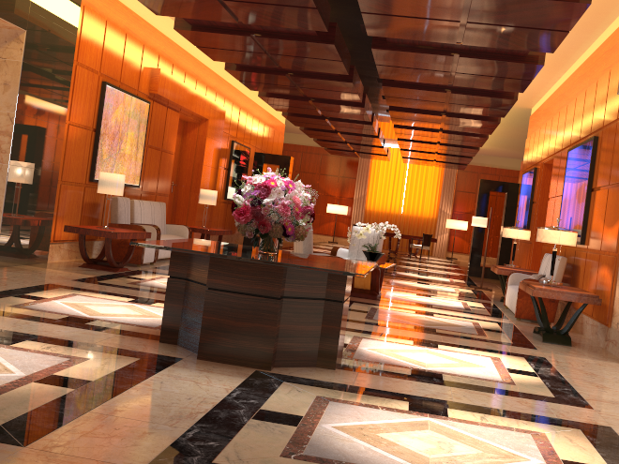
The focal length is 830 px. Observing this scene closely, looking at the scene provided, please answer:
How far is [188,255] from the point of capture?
6.11 metres

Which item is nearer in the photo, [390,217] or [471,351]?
[471,351]

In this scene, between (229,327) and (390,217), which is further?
(390,217)

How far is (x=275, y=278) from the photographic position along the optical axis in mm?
5623

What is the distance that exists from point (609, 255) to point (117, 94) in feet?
23.8

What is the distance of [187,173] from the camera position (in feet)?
56.5

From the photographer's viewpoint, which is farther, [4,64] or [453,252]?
[453,252]

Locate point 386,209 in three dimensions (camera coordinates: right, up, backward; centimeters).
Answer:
(306, 90, -3297)

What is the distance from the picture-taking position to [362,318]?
9.30 meters

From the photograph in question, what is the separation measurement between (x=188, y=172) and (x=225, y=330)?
1187 centimetres

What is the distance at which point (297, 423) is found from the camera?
4356 mm

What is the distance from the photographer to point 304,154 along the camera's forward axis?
33.5m

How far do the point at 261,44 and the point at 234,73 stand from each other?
2.79 m

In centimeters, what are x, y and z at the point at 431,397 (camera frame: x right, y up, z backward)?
(80, -108, -546)

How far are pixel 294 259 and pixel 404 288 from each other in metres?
8.63

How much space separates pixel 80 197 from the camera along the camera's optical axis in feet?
38.2

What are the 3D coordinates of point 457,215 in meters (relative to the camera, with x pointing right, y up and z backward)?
(5.79, 0.67, -32.70)

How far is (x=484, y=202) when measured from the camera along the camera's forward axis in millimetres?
21214

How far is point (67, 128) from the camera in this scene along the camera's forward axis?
10.9 meters

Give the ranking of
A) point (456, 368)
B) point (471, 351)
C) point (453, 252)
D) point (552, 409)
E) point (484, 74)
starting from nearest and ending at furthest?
point (552, 409) < point (456, 368) < point (471, 351) < point (484, 74) < point (453, 252)

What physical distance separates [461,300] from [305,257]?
7.49 meters

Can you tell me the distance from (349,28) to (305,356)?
873 centimetres

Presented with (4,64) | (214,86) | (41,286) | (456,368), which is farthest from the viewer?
(214,86)
